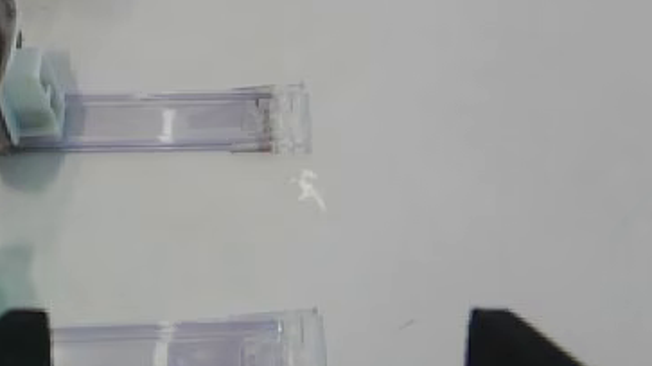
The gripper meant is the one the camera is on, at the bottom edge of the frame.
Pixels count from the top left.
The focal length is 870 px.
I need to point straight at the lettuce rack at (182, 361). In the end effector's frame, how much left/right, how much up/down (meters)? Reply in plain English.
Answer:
The gripper should go 0.029 m left and 0.125 m down.
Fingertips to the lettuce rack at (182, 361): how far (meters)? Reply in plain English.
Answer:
Estimated at 0.232 m.
